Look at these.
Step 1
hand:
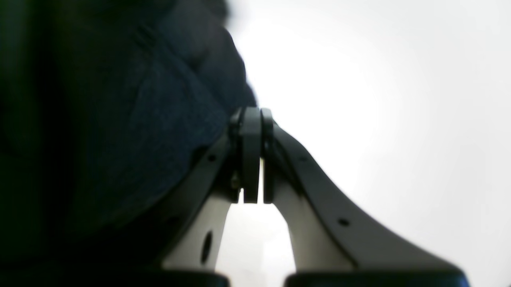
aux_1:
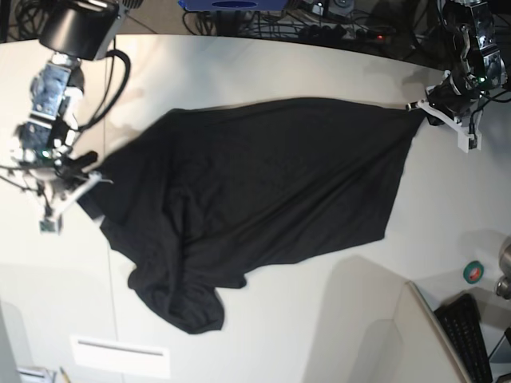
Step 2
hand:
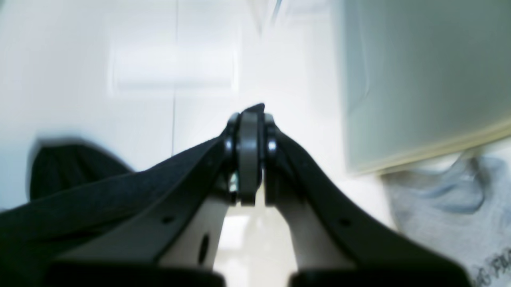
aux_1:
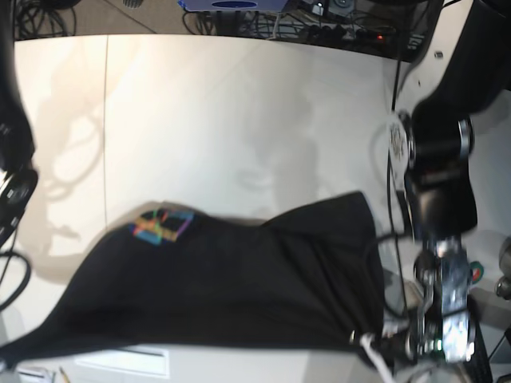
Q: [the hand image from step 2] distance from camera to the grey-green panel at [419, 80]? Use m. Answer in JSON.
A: {"answer_m": 0.232}
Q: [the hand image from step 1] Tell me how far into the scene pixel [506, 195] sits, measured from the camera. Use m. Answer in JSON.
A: {"answer_m": 0.241}
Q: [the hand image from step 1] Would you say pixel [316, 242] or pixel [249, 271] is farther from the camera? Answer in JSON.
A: {"answer": "pixel [249, 271]"}
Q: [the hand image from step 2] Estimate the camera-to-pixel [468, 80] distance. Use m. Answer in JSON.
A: {"answer_m": 0.184}
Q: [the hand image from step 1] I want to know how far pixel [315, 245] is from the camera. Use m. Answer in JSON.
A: {"answer_m": 0.062}
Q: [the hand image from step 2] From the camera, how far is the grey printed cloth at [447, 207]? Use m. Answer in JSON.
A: {"answer_m": 0.383}
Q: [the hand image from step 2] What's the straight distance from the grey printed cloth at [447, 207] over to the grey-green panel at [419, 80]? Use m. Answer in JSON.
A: {"answer_m": 0.288}
